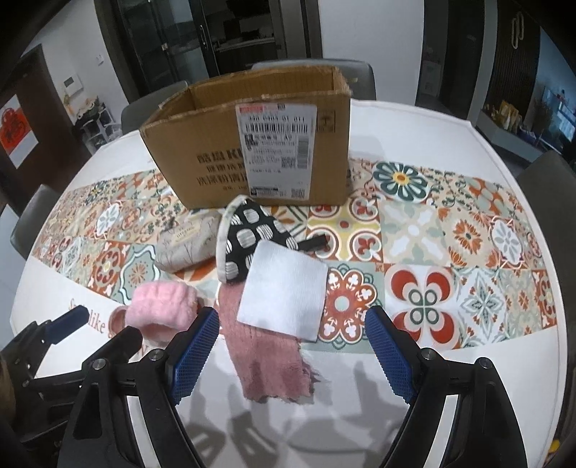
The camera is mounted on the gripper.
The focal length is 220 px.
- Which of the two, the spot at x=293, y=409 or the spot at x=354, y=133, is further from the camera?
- The spot at x=354, y=133.
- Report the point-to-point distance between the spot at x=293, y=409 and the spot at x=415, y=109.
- Approximately 67.6 cm.
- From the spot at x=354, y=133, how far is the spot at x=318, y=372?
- Approximately 40.5 cm.
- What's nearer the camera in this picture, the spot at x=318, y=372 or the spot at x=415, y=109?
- The spot at x=318, y=372.
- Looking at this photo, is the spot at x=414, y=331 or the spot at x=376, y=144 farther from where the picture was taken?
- The spot at x=376, y=144.
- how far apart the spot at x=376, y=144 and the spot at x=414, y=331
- Approximately 32.2 cm.
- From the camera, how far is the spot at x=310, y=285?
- Approximately 20.9 cm.
